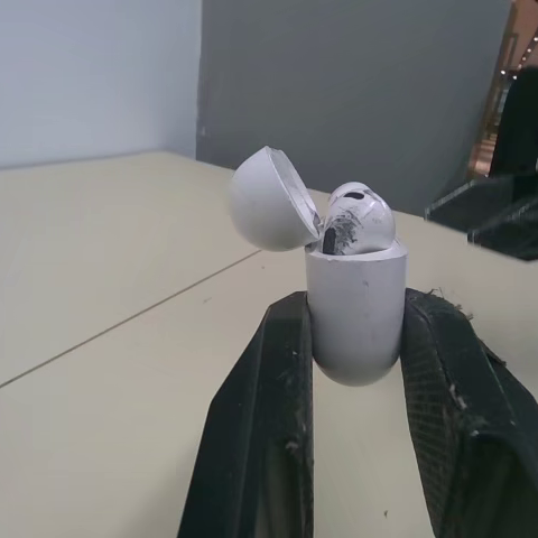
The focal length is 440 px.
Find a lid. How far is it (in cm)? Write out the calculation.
Pixel: (272, 212)
Opposite edges: (247, 160), (291, 249)
Size in pixels = sqrt((291 - 247)^2 + (249 - 160)^2) = 99 px
Real size ≈ 2.0 cm
Distance from the camera = focal length * real size / size in pixels = 440 * 2.0 / 99 = 8.9 cm
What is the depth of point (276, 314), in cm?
8.1
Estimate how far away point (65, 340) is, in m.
0.267
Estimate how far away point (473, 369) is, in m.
0.066
